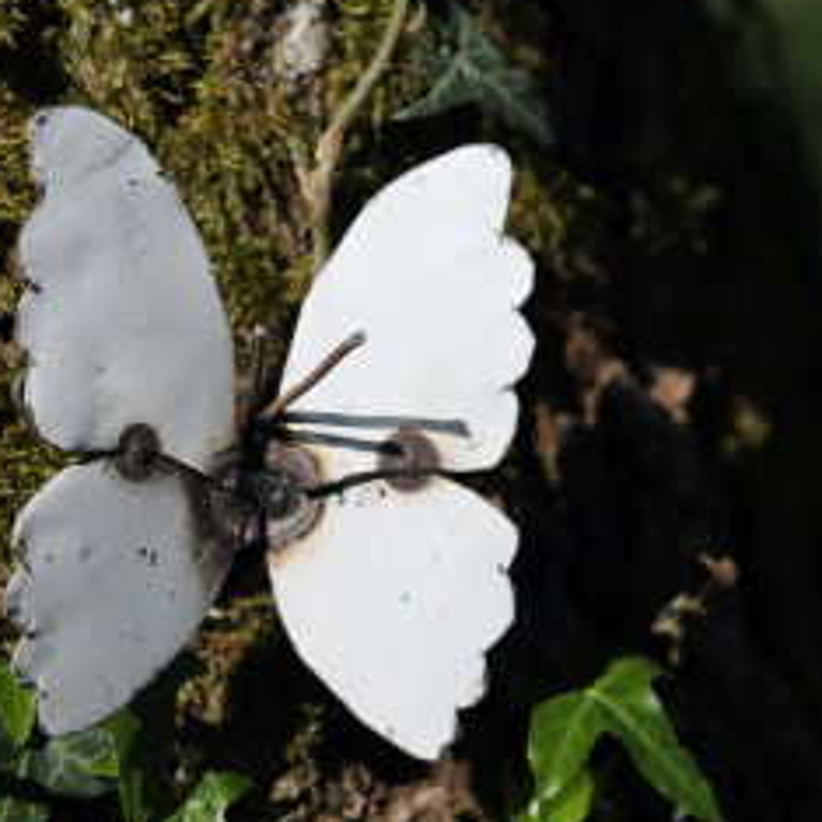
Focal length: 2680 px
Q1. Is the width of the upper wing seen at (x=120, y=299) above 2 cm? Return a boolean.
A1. True

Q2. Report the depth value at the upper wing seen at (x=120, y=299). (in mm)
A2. 537

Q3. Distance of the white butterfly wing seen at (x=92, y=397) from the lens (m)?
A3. 0.535

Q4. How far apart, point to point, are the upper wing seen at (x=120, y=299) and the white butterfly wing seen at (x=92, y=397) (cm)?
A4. 2.0

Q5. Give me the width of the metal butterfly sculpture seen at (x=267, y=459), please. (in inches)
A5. 5.3

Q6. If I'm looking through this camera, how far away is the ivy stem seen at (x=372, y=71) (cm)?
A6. 62.3

